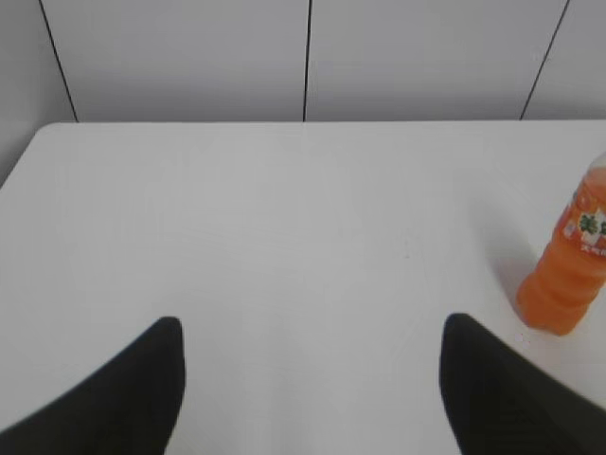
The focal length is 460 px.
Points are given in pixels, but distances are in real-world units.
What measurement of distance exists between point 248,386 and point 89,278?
0.641ft

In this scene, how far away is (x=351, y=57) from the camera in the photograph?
68.5cm

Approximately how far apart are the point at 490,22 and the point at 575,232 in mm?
413

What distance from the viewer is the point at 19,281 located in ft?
1.462

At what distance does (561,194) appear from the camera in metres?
0.600

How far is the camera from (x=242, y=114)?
72.7 cm

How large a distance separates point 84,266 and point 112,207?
0.092 m

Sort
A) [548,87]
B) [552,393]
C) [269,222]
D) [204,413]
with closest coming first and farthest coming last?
[552,393] → [204,413] → [269,222] → [548,87]

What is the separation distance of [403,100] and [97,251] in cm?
49.9

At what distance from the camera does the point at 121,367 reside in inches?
3.65

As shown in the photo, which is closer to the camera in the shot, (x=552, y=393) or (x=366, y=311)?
(x=552, y=393)

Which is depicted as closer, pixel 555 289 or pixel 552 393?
pixel 552 393

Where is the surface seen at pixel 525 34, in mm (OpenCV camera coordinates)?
(316, -260, 677)

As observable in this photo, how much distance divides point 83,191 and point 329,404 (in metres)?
0.375

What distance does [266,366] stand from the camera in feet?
1.293

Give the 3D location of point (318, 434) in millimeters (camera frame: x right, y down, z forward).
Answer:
(10, 166, 353)

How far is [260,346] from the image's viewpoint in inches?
16.07

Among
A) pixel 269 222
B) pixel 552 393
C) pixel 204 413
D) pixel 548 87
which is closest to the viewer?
pixel 552 393

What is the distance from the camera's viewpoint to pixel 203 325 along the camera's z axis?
421 mm

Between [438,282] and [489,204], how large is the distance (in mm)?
161

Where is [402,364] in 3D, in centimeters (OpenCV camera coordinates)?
(8.4, 12.9, 40.3)

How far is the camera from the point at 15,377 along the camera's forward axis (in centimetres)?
37.3

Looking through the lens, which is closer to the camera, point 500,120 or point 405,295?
point 405,295
